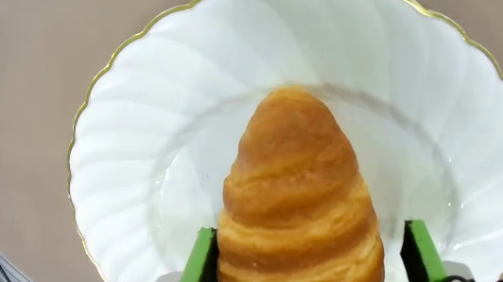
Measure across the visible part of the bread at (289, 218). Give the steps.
Actual size ≈ 5.6 cm
Edges: (218, 218), (376, 218)
Size in the image = 376 - 218 = 158 px
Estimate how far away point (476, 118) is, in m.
0.118
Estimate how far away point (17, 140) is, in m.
0.143
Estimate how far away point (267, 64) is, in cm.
11.5
